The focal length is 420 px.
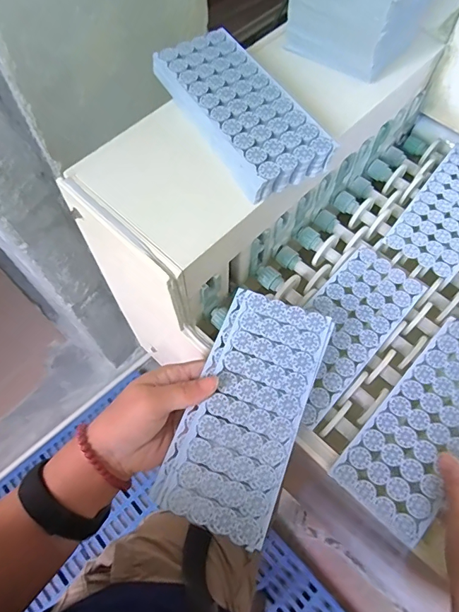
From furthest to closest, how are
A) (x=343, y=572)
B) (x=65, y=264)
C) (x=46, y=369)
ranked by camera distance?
(x=46, y=369), (x=343, y=572), (x=65, y=264)

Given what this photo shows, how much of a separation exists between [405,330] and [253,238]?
181mm

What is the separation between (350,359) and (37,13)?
53.6 centimetres

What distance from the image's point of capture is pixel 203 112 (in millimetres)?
377

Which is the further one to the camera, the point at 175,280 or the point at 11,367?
the point at 11,367

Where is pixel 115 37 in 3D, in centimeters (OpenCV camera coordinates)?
(-16.2, -38.1, 60.0)

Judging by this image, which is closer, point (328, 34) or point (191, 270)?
point (191, 270)

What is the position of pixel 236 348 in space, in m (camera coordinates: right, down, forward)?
(0.006, 0.036, 0.363)

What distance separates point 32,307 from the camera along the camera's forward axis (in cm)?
152.0

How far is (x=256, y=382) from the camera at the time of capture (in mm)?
352

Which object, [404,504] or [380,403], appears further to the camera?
[380,403]

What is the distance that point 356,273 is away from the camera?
43.6 cm

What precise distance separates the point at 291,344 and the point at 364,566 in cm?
101.5

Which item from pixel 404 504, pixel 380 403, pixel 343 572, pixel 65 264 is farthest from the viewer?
pixel 343 572

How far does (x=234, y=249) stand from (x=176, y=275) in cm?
7.2

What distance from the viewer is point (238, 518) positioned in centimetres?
31.2

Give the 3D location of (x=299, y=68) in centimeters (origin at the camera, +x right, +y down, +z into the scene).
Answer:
(7.6, -25.8, 45.9)

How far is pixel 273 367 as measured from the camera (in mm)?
356

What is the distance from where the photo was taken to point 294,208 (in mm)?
429

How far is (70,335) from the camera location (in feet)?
4.848

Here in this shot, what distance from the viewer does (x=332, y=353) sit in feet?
1.302

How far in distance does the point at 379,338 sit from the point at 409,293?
0.063m

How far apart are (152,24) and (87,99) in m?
0.150
